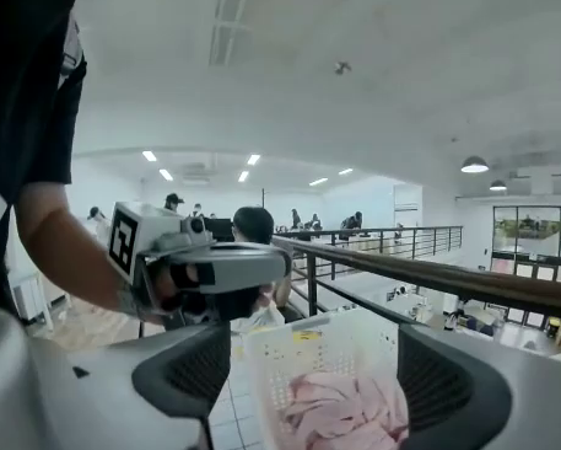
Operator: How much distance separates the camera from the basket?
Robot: 0.29 m
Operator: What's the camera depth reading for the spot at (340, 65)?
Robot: 1.61 m
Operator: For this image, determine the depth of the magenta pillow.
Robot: No magenta pillow in this image
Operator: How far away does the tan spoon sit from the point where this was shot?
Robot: Not in the image
